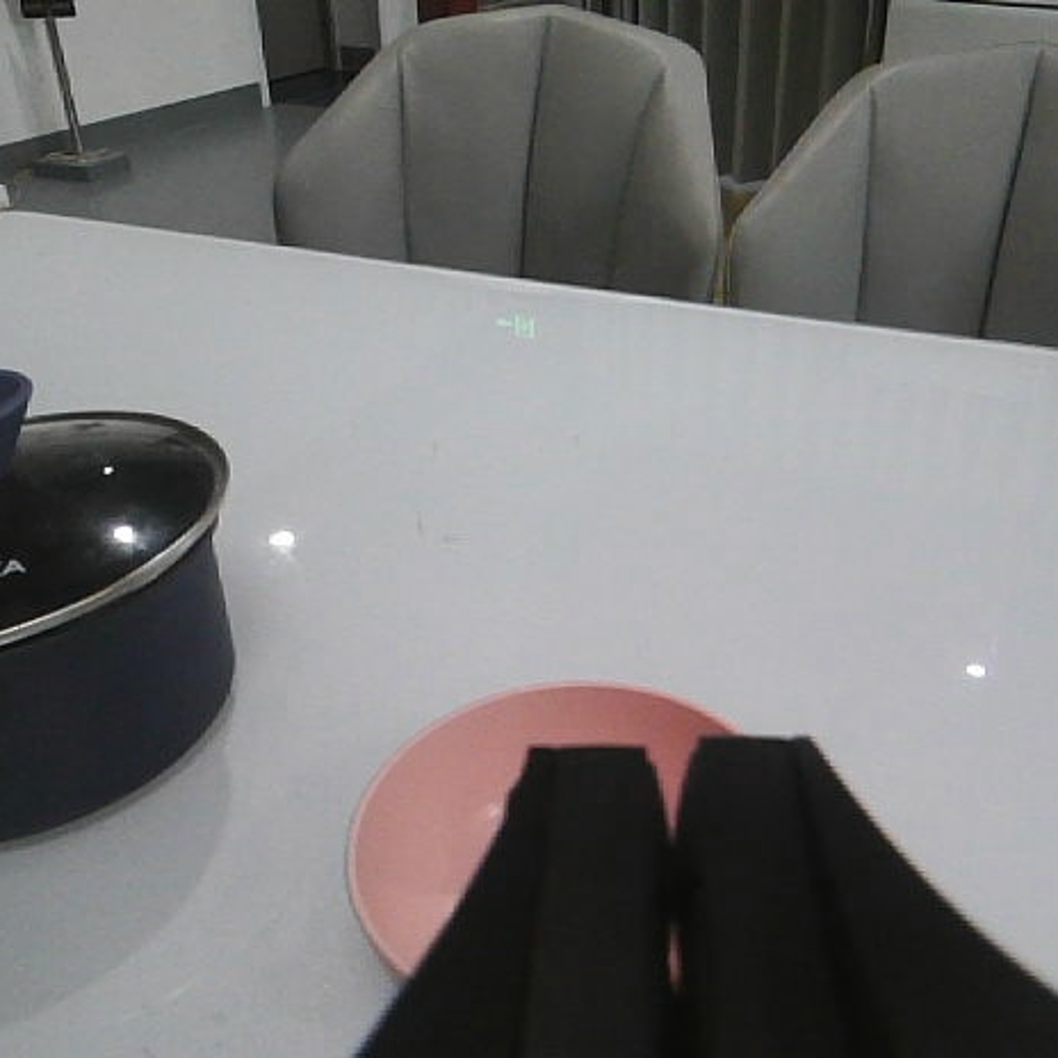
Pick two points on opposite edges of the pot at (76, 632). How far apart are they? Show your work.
True size ~ 16.8 cm
Edge pixels: (78, 416), (78, 817)
Size in the image = 817 - 416 = 401 px
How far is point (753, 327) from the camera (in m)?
0.88
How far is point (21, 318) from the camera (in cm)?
85.8
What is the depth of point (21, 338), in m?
0.82
